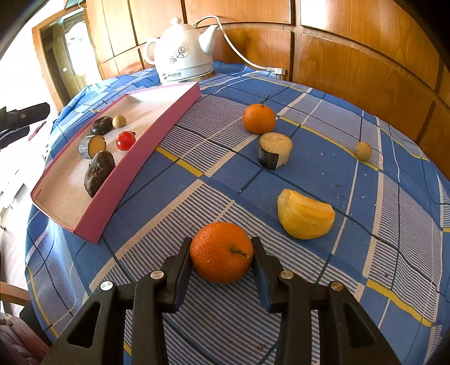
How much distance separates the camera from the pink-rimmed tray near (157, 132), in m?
0.189 meters.

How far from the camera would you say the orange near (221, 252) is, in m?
0.091 meters.

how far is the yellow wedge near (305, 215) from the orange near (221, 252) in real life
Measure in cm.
6.3 centimeters.

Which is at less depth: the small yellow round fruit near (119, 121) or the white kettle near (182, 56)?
The small yellow round fruit.

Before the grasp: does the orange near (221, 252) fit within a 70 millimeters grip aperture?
Yes.

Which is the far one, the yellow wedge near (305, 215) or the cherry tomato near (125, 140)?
The cherry tomato.

